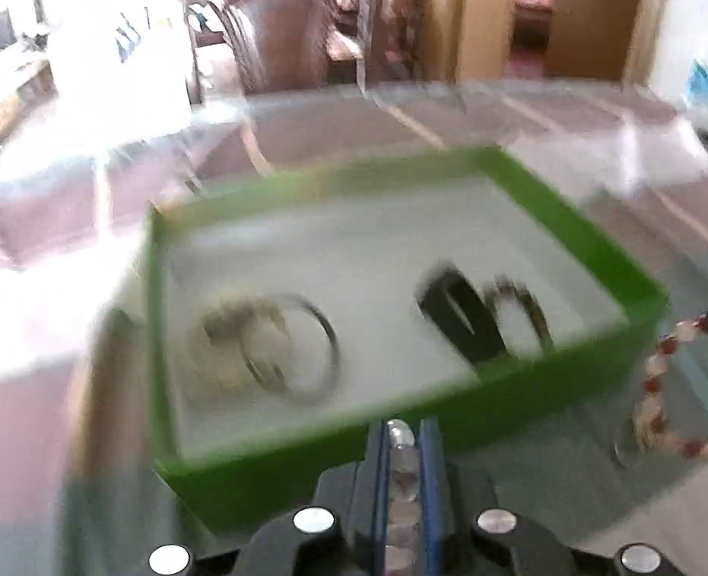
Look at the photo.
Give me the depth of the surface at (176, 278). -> about 331 millimetres
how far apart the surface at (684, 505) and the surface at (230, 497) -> about 246 millimetres
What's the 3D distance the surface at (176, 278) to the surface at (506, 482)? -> about 262 millimetres
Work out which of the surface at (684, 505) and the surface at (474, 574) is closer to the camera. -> the surface at (474, 574)
